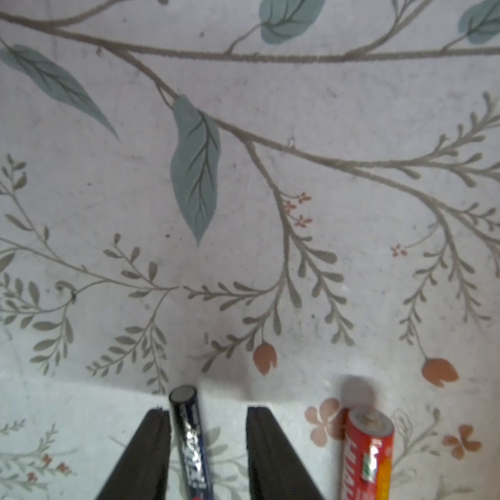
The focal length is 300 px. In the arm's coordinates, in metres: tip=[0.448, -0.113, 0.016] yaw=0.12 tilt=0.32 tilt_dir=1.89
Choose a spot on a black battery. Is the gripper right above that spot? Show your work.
Black battery: at (190, 452)
Where the gripper would land: (219, 400)
Error right in the image ≈ -0.005 m
Error up in the image ≈ 0.007 m, ignoring height (the point only appears below the landing spot because of the viewpoint)
Image right, in the arm's axes = (cos(yaw), sin(yaw)) = (cos(0.12), sin(0.12)) = (0.993, 0.120)
Image up, in the arm's axes = (-sin(yaw), cos(yaw)) = (-0.120, 0.993)
Move = error right * image right + error up * image up = -0.005 * (0.993, 0.120) + 0.007 * (-0.120, 0.993) = (-0.006, 0.006) m
Goal = tip + move = (0.448, -0.113) + (-0.006, 0.006) = (0.442, -0.107) m
Distance to move = sqrt((-0.006)^2 + 0.006^2) = 0.008 m
Lined up (within 0.02 m)? 0.008 < 0.02, so yes
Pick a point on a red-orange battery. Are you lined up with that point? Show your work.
Red-orange battery: at (367, 466)
Where the gripper would land: (219, 400)
Error right in the image ≈ 0.047 m
Error up in the image ≈ -0.014 m
Image right, in the arm's axes = (cos(yaw), sin(yaw)) = (cos(0.12), sin(0.12)) = (0.993, 0.120)
Image up, in the arm's axes = (-sin(yaw), cos(yaw)) = (-0.120, 0.993)
Move = error right * image right + error up * image up = 0.047 * (0.993, 0.120) + (-0.014) * (-0.120, 0.993) = (0.048, -0.008) m
Goal = tip + move = (0.448, -0.113) + (0.048, -0.008) = (0.496, -0.121) m
Distance to move = sqrt(0.048^2 + (-0.008)^2) = 0.049 m
Lined up (within 0.02 m)? 0.049 >= 0.02, so no
